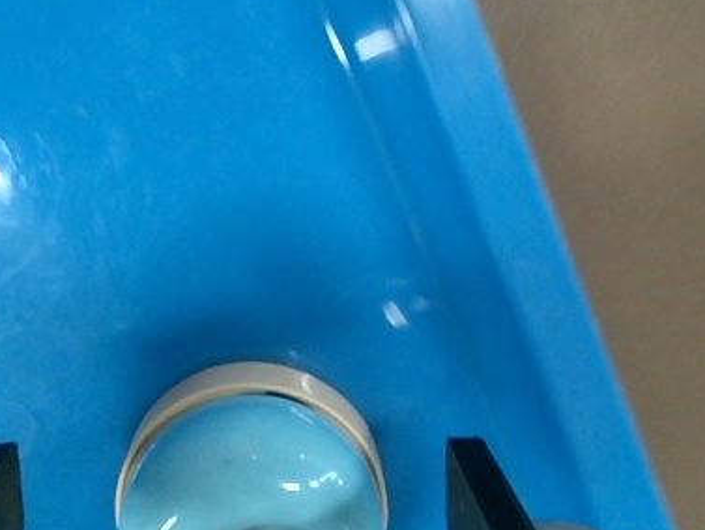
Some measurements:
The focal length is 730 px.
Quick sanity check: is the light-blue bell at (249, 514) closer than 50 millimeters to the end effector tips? Yes.
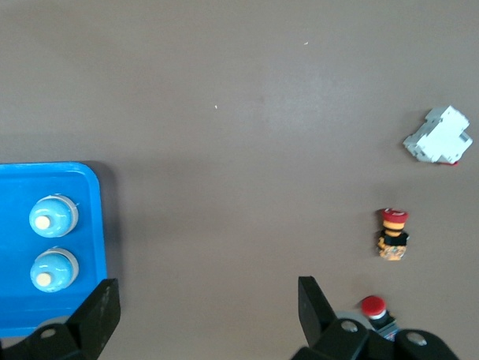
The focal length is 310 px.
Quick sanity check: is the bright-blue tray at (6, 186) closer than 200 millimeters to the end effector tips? No.
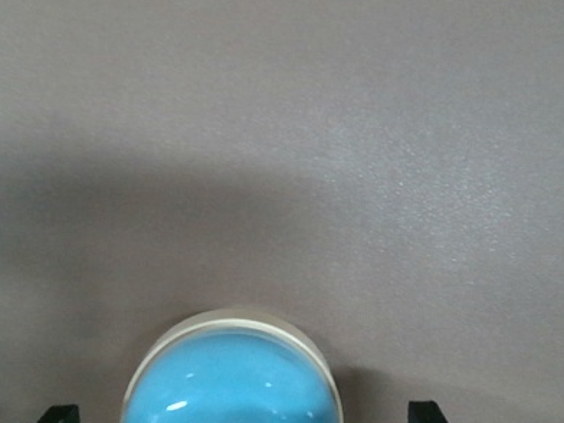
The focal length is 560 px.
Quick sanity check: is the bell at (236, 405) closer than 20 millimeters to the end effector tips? No.
